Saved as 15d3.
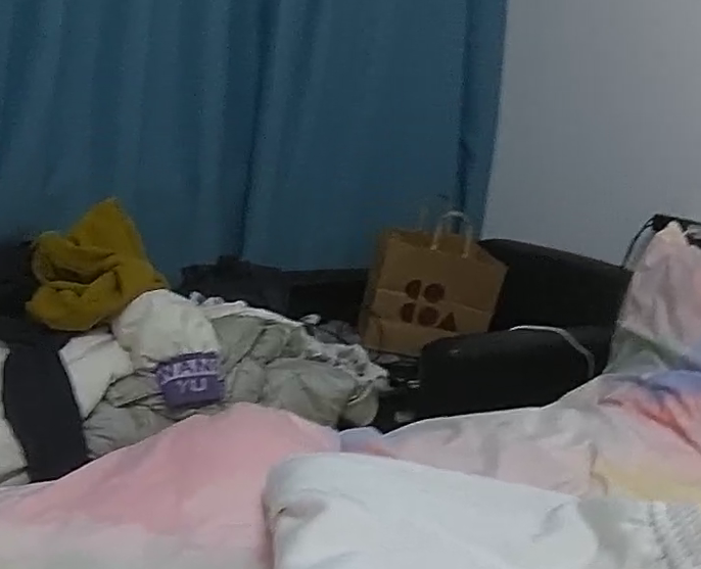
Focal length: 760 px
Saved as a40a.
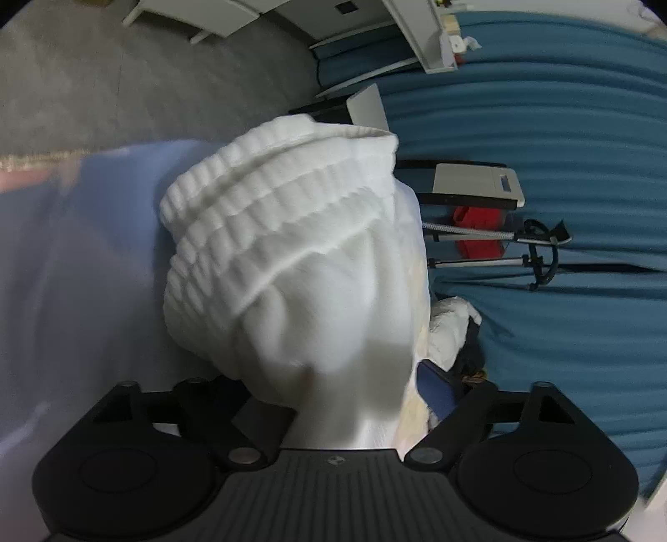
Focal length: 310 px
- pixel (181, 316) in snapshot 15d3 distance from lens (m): 1.3
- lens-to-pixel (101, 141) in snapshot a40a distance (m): 0.6
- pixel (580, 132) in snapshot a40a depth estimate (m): 1.1
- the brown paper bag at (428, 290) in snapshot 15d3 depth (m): 1.8
